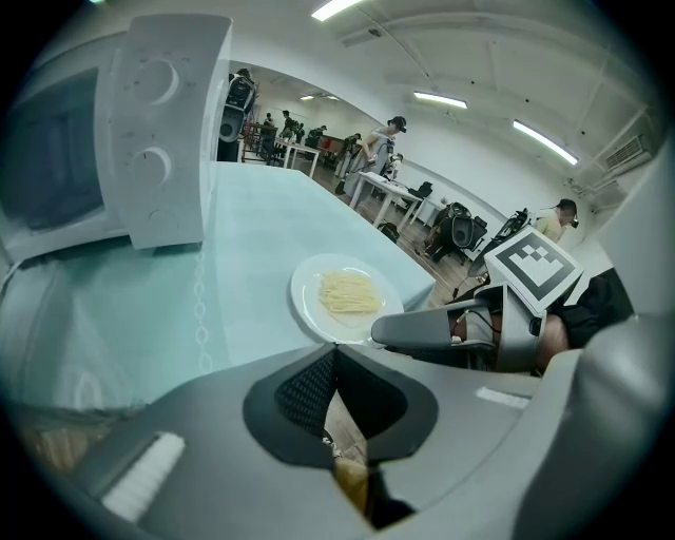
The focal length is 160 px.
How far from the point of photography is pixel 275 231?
0.262 meters

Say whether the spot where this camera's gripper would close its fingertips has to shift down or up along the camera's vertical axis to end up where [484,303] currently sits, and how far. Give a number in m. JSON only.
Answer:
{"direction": "up", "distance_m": 0.026}

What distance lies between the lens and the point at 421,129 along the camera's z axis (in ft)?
11.246

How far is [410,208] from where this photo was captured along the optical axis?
2.255 metres

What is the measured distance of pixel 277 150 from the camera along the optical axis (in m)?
3.961

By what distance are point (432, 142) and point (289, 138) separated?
379.7 centimetres

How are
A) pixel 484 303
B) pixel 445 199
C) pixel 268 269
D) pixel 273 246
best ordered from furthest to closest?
pixel 445 199 → pixel 273 246 → pixel 268 269 → pixel 484 303

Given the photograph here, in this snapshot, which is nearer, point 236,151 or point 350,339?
point 350,339

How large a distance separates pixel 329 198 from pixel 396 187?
1.863m

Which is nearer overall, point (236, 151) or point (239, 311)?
point (239, 311)

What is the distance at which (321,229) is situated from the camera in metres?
0.322

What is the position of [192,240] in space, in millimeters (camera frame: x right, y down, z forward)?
(-179, -32, 156)

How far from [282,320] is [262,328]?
0.85 inches

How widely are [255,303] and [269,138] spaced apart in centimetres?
428.6

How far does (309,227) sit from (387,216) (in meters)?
3.686

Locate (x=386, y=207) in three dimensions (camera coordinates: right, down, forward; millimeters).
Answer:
(580, -701, 1769)

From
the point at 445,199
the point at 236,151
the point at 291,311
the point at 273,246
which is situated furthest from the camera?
the point at 445,199

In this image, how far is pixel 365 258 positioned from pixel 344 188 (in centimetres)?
215.9

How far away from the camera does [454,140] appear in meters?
2.962

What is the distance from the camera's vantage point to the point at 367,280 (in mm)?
233

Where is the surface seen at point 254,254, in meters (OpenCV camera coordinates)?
(-0.112, -0.016, 0.203)

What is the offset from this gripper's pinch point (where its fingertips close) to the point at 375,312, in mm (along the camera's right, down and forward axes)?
(41, 6, 86)

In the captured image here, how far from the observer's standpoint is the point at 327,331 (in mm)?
156

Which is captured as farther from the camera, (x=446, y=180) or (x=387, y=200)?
(x=446, y=180)

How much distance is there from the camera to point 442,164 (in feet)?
11.227

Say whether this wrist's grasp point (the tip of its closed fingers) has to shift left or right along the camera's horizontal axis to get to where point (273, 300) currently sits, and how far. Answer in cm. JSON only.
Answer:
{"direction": "left", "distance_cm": 7.7}

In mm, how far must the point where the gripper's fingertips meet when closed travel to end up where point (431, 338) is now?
68
